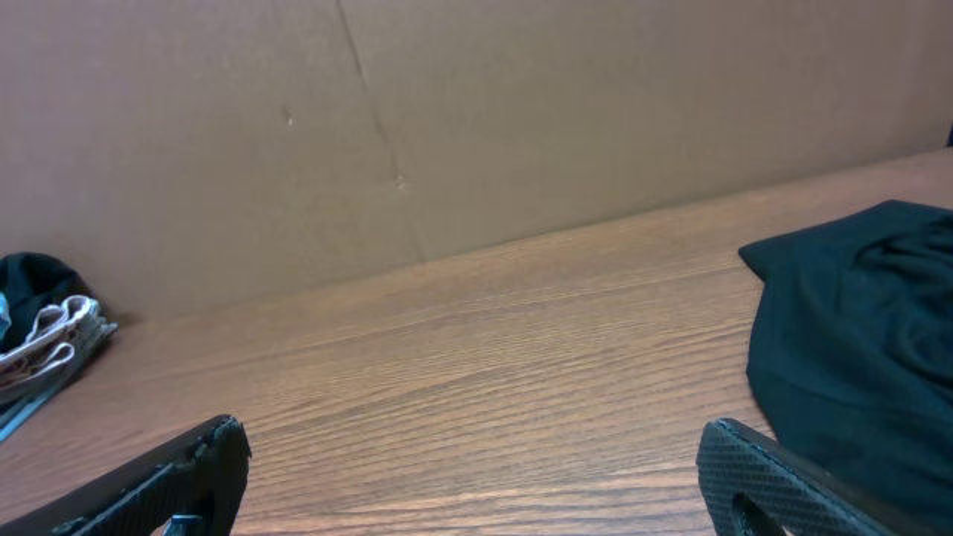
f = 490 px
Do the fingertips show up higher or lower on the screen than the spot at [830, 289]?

lower

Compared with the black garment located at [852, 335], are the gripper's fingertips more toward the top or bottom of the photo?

bottom

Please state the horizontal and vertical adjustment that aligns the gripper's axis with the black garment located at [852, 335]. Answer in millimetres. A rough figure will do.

right 247 millimetres, then down 99 millimetres

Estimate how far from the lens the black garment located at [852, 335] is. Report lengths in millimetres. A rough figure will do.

311 millimetres

